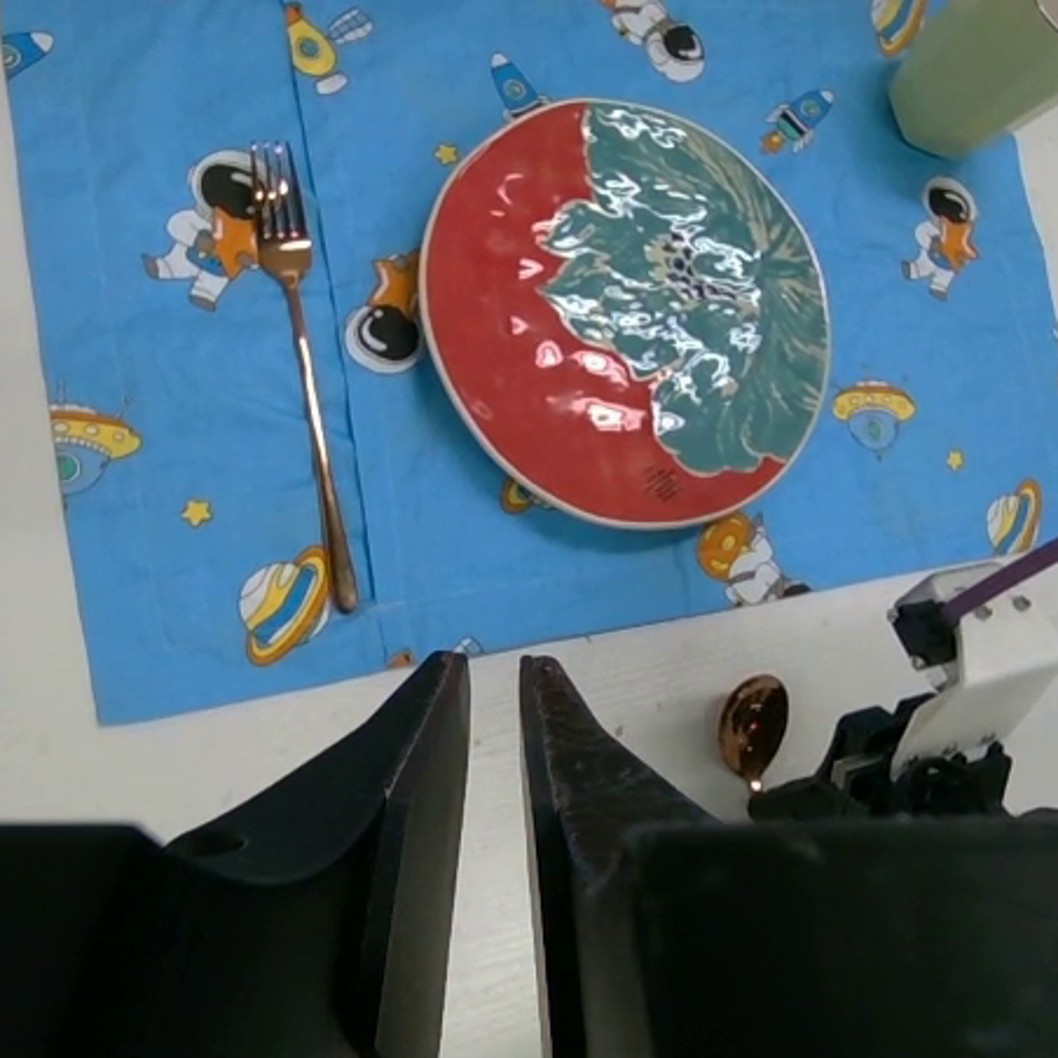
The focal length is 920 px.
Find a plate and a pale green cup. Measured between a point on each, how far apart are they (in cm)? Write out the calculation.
Plate: at (623, 303), depth ~ 45.8 cm
Pale green cup: at (993, 62), depth ~ 46.7 cm
Difference across the image ~ 23.1 cm
Depth difference = 46.7 - 45.8 = 0.9 cm
Total distance = sqrt(difference across the image**2 + depth difference**2) = sqrt(23.1**2 + 0.9**2) = 23.1 cm
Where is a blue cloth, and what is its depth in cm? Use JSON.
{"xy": [942, 459], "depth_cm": 52.0}
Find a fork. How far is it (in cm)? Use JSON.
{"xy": [279, 225], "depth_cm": 42.0}
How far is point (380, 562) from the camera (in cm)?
41.7
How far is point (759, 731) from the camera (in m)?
0.452
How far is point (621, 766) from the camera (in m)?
0.095
